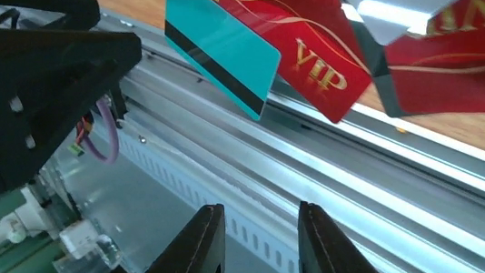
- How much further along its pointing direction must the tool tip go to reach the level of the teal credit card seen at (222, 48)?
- 4.7 inches
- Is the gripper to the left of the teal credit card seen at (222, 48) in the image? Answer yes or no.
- No
